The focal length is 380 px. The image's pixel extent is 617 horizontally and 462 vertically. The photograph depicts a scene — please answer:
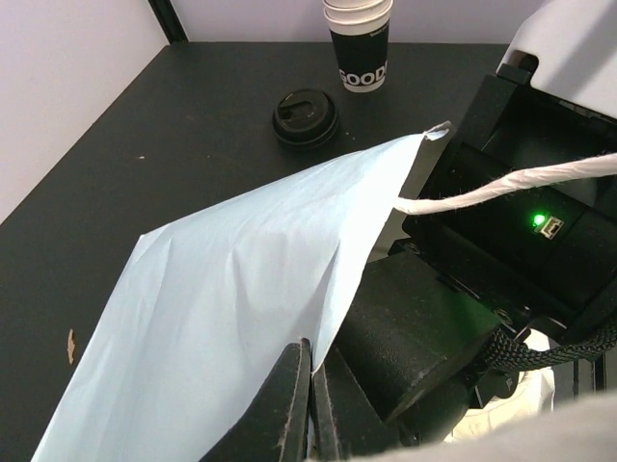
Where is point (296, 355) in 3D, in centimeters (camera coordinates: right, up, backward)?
(-0.3, -2.7, -8.3)

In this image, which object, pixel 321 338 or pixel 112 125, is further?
pixel 112 125

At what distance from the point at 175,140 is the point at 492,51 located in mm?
488

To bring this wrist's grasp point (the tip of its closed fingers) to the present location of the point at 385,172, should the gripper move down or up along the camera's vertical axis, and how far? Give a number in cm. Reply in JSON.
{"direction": "up", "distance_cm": 5.2}

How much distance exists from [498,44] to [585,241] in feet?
1.822

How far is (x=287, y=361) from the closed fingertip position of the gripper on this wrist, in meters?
0.018

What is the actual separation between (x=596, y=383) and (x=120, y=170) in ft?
1.984

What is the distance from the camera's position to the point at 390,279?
108 mm

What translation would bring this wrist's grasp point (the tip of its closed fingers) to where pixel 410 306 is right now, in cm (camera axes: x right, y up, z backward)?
(2.6, 1.4, -0.4)

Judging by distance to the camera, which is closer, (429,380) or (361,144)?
(429,380)

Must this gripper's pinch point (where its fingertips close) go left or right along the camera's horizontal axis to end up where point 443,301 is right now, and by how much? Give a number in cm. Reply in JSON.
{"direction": "right", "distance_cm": 3.7}

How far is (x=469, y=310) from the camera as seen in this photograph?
10.5 cm

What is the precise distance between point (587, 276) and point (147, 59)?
841 millimetres

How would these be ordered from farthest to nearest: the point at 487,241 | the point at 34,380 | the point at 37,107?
the point at 37,107 → the point at 34,380 → the point at 487,241

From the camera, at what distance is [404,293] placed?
10.4 centimetres

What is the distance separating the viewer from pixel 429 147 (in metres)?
0.159

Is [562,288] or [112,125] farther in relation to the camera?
[112,125]

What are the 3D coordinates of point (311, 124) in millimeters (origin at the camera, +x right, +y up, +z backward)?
(2, 135, -470)

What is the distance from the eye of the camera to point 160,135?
0.586 metres

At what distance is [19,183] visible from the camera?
573 millimetres

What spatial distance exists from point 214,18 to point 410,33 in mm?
388

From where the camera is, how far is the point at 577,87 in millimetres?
115

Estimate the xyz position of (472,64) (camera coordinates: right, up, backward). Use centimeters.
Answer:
(23.5, 24.3, -54.0)

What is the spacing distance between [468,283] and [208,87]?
2.040ft

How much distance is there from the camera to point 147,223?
1.578 feet

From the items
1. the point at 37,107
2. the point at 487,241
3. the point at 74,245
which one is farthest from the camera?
the point at 37,107

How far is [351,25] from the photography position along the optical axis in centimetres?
46.3
